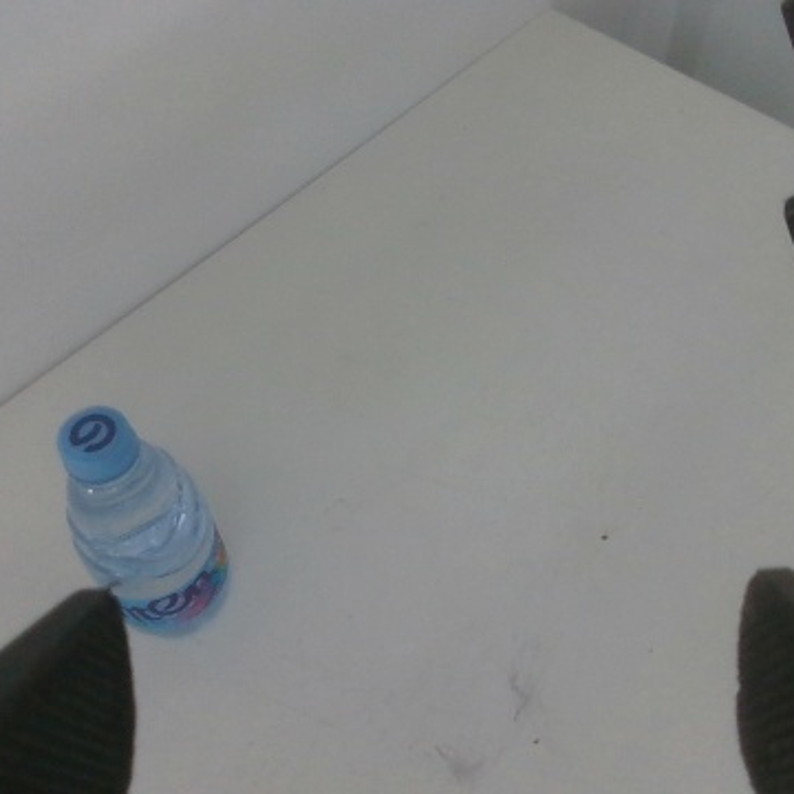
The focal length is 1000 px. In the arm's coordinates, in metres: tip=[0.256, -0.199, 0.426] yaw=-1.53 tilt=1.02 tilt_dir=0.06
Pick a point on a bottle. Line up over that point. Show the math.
Bottle: pixel (148, 543)
Spot straight below the gripper: below the image
Error right in the image ≈ -0.137 m
Error up in the image ≈ 0.185 m
Image right, in the arm's axes = (cos(yaw), sin(yaw)) = (cos(-1.53), sin(-1.53)) = (0.041, -0.999)
Image up, in the arm's axes = (-sin(yaw), cos(yaw)) = (0.999, 0.041)
Move = error right · image right + error up · image up = -0.137 · (0.041, -0.999) + 0.185 · (0.999, 0.041) = (0.179, 0.144) m
Goal = tip + move = (0.256, -0.199) + (0.179, 0.144) = (0.435, -0.055) m
Length of the move = √(0.179² + 0.144²) = 0.230 m
Lined up to begin with (within 0.02 m)? 0.230 ≥ 0.02, so no
